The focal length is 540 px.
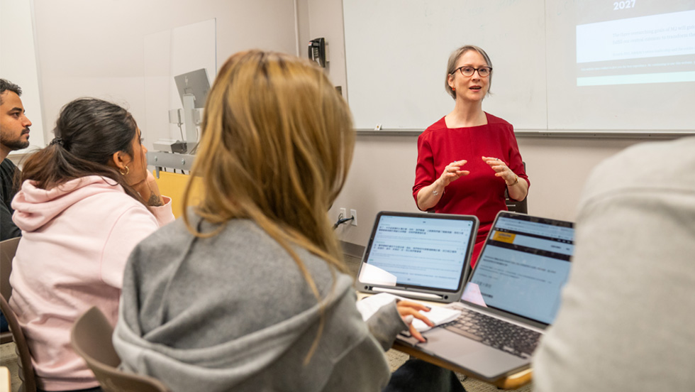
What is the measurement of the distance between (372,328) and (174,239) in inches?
18.6

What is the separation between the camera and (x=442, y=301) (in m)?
1.43

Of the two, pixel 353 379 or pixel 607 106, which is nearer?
pixel 353 379

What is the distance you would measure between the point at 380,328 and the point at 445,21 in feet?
8.76

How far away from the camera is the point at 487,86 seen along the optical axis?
2.30m

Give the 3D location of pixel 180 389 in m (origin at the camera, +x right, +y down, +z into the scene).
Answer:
(-0.26, 0.30, 0.83)

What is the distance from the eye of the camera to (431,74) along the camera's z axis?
354 centimetres

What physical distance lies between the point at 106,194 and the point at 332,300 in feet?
3.14

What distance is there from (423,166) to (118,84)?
2.65 meters

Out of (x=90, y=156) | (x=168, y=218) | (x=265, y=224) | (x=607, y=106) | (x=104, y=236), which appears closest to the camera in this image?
(x=265, y=224)

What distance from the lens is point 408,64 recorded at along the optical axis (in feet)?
12.1

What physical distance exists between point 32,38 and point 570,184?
137 inches

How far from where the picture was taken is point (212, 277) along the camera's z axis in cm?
84

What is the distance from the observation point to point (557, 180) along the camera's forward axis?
115 inches

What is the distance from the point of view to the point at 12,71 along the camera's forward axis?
3520 mm

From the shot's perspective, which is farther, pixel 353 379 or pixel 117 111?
pixel 117 111

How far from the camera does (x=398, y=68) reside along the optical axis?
3775mm

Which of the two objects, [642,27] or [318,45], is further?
[318,45]

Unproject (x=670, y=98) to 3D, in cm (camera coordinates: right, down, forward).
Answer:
(146, -44, 245)

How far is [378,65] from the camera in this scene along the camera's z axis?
3949 millimetres

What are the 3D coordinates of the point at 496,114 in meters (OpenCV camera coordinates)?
(0.88, -0.48, 3.19)

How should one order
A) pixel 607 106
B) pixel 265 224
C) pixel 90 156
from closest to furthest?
pixel 265 224
pixel 90 156
pixel 607 106

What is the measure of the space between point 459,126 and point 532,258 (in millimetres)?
1112
